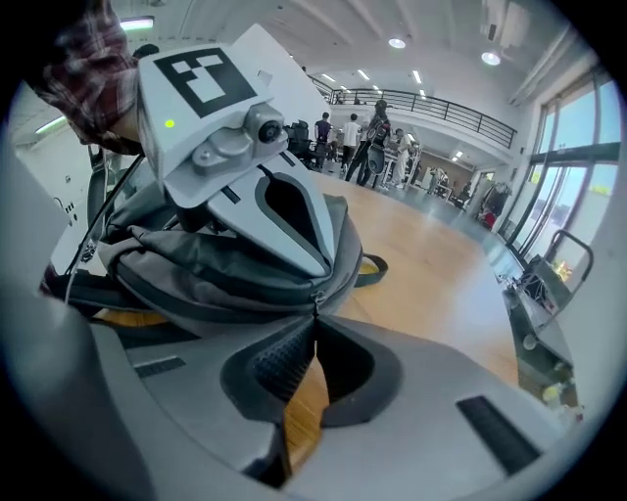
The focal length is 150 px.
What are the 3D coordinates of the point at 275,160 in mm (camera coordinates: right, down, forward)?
(-35, -72, 115)

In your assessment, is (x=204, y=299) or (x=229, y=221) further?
(x=204, y=299)

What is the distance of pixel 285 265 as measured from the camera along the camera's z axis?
0.112 m

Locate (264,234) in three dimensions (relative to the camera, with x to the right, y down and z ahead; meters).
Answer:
(-0.037, -0.007, 0.100)

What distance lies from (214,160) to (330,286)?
0.132m

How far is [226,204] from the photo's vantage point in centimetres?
8.8

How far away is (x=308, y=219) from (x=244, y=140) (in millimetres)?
80

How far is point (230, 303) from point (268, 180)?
110 mm

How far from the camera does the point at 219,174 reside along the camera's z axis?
0.086 meters

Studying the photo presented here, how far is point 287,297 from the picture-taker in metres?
0.111

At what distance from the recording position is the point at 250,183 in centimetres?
10.0

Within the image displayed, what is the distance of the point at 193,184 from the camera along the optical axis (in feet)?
0.257

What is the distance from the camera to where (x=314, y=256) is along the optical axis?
0.120 metres

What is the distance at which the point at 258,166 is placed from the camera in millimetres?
106

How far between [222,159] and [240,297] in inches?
4.20

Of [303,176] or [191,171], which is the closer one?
[191,171]
